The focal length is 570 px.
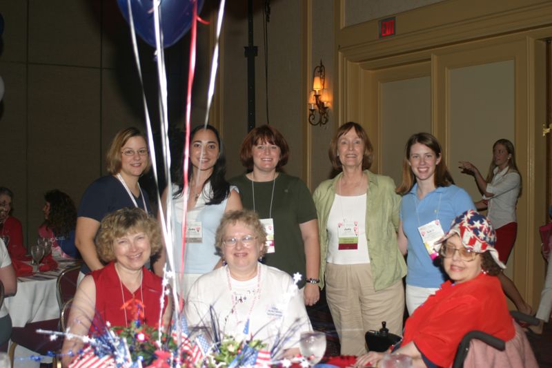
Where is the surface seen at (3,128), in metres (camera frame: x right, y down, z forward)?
(-3.47, -0.71, 7.30)

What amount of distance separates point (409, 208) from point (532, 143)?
2.30m

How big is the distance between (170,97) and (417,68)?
409cm

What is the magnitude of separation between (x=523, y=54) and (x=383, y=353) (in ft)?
12.0

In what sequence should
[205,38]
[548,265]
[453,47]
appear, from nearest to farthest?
[548,265] < [453,47] < [205,38]

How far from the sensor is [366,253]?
3057 mm

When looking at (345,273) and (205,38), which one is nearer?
(345,273)

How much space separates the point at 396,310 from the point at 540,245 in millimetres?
2385

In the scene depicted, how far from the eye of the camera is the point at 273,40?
7.52m

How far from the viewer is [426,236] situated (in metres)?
2.85

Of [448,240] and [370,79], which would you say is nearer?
[448,240]

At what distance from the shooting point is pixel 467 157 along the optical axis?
17.4 ft

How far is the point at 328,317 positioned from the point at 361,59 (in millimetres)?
2699

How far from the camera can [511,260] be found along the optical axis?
498cm

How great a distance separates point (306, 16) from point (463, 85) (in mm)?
2288

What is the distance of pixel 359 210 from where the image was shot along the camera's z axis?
3.09 meters

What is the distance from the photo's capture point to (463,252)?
80.7 inches

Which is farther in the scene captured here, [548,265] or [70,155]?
[70,155]

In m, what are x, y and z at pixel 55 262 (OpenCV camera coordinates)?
(-1.56, 0.55, 4.05)

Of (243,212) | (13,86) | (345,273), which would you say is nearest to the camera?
(243,212)

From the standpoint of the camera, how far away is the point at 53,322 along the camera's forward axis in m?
3.74

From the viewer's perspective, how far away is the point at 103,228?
2.35 metres

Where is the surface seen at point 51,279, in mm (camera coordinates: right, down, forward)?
(-1449, 614, 3701)
